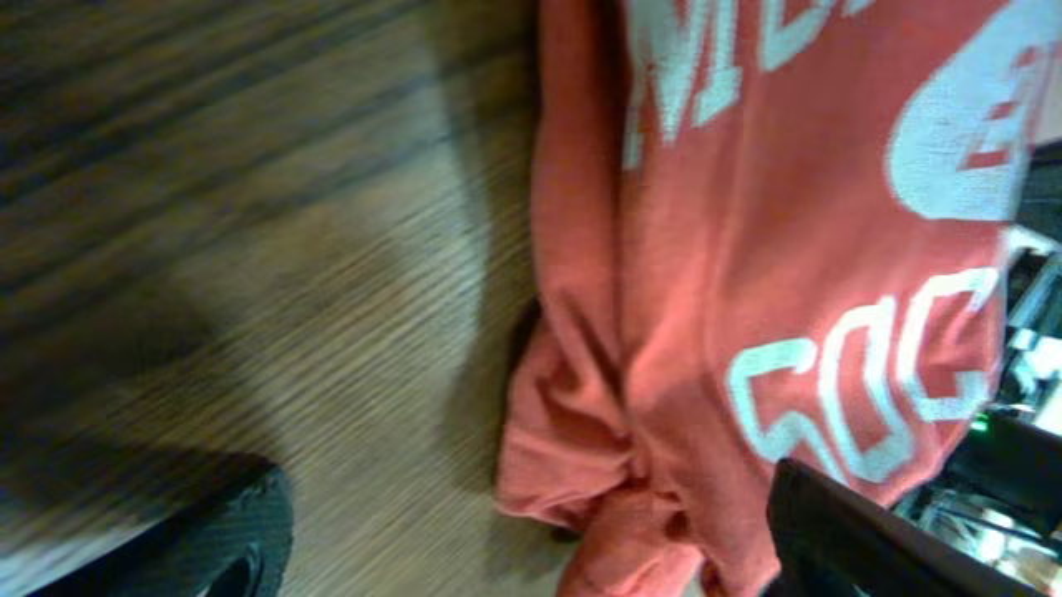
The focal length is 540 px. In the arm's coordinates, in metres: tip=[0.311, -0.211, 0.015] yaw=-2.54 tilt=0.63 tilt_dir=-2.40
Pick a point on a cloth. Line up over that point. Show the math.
Cloth: at (784, 150)
Where the gripper would land: (452, 417)
Gap right in the picture ≈ 0.059 m
Gap up in the picture ≈ 0.056 m
Picture right, in the arm's axes = (cos(yaw), sin(yaw)) = (cos(-2.54), sin(-2.54)) = (-0.824, -0.566)
Picture up, in the arm's axes = (-sin(yaw), cos(yaw)) = (0.566, -0.824)
Move = gap right × picture right + gap up × picture up = 0.059 × (-0.824, -0.566) + 0.056 × (0.566, -0.824) = (-0.017, -0.080) m
Target = tip + move = (0.311, -0.211) + (-0.017, -0.080) = (0.294, -0.291) m
Distance to move = √((-0.017)² + (-0.080)²) = 0.082 m
Lined up before the move (within 0.02 m)? 0.082 ≥ 0.02, so no
